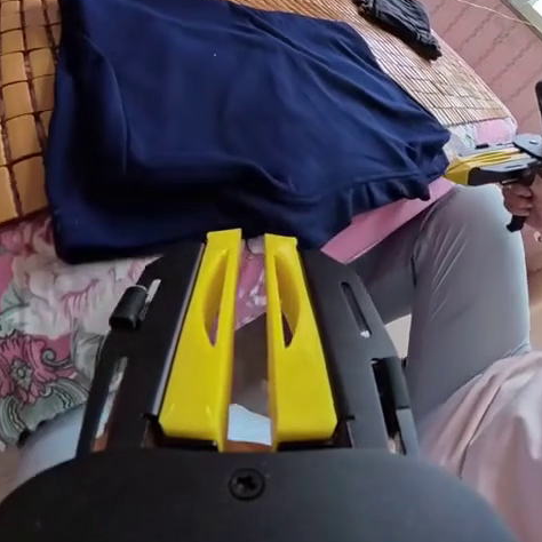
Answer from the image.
<question>the camera and the surface at (335,374) more than 100 millimetres apart?</question>
<answer>No</answer>
<question>the camera and the surface at (391,365) more than 130 millimetres apart?</question>
<answer>No</answer>
<question>the camera and the surface at (421,265) more than 300 millimetres apart?</question>
<answer>Yes</answer>
<question>the camera and the surface at (261,480) more than 110 millimetres apart?</question>
<answer>No</answer>
<question>the camera and the surface at (499,39) more than 2500 millimetres apart?</question>
<answer>No</answer>
